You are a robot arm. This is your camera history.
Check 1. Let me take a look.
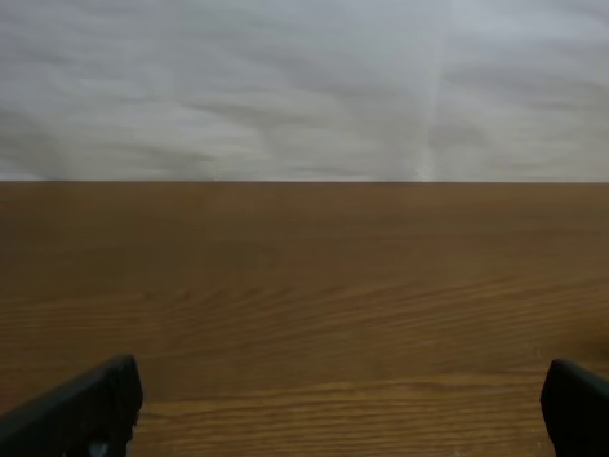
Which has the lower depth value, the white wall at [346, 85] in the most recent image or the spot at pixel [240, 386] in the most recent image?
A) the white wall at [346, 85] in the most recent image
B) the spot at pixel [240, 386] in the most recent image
B
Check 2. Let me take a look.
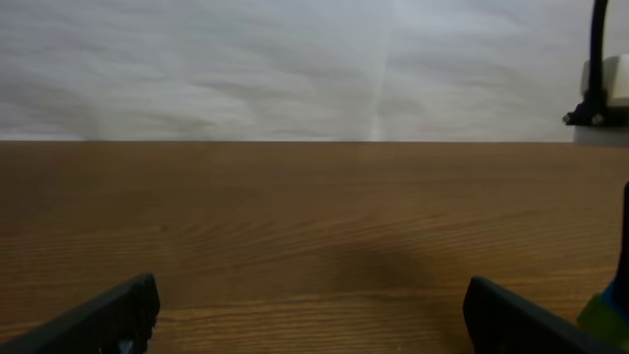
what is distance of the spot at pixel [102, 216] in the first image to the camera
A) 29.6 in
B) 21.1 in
B
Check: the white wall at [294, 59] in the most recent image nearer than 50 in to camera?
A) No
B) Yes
B
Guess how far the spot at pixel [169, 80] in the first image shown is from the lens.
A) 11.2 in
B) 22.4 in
B
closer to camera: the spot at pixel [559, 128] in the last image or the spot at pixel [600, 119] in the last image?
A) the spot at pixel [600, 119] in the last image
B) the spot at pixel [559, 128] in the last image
A
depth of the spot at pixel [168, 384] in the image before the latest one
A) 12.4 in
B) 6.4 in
A
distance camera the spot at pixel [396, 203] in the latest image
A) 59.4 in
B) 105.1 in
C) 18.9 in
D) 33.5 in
C
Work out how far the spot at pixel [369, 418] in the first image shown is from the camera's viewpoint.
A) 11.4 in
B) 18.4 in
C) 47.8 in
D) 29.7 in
A
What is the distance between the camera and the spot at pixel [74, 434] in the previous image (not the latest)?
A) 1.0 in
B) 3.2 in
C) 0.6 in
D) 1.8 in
B
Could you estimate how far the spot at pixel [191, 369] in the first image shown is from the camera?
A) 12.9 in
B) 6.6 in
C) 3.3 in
A
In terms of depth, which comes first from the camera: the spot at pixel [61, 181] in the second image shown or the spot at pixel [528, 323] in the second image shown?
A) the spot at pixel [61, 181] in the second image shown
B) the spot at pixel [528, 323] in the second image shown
B
